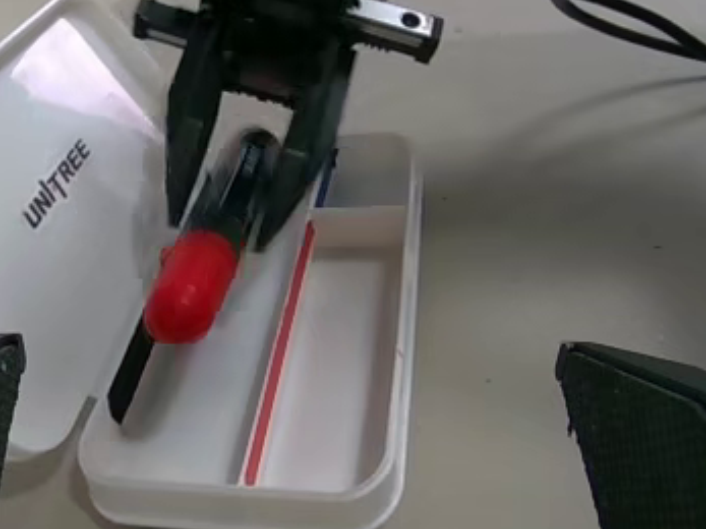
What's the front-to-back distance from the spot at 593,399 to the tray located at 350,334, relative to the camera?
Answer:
6.3 inches
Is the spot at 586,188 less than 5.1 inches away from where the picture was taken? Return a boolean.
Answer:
False
